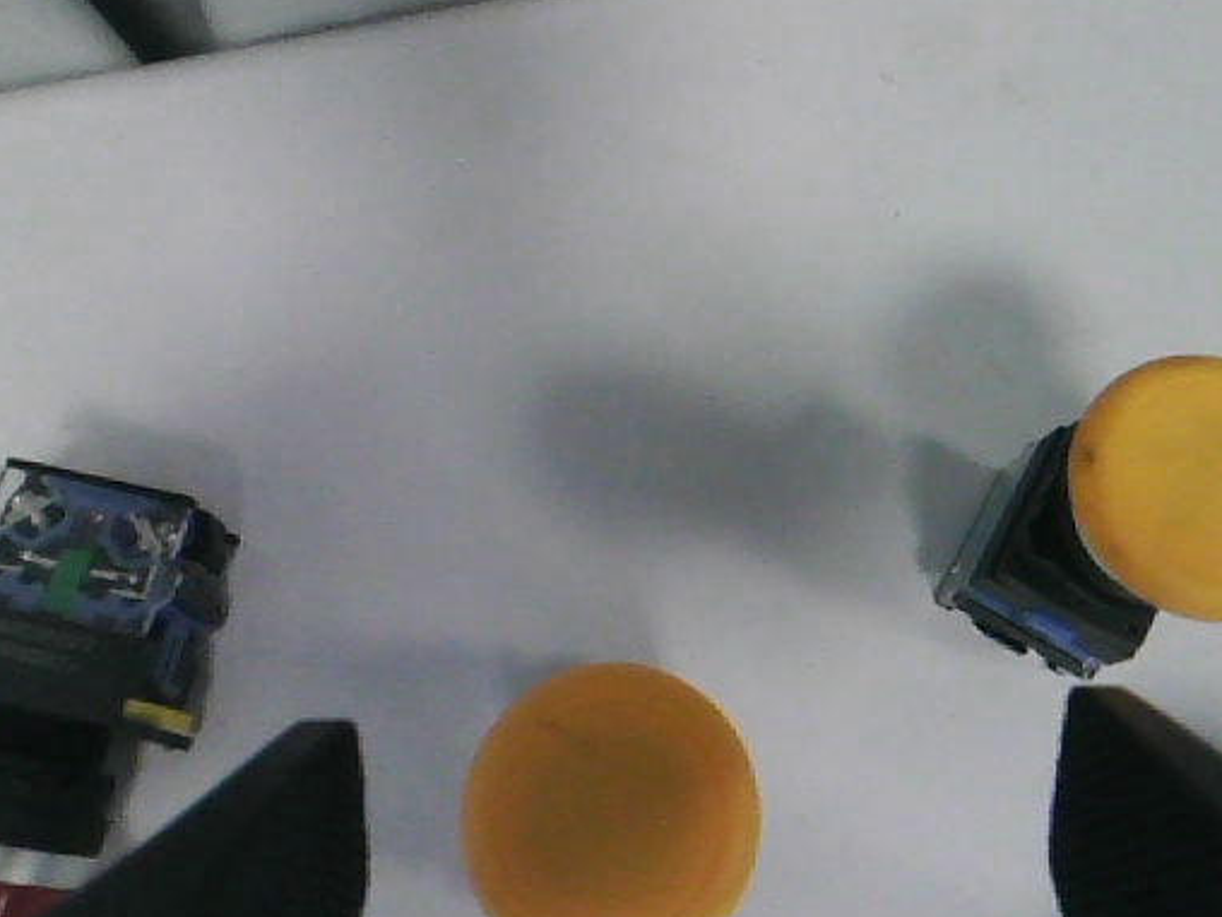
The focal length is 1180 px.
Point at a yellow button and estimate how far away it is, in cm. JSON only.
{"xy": [1206, 475], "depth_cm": 17.4}
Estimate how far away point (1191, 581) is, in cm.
17.1
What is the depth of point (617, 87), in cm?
26.6
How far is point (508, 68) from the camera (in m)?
0.27
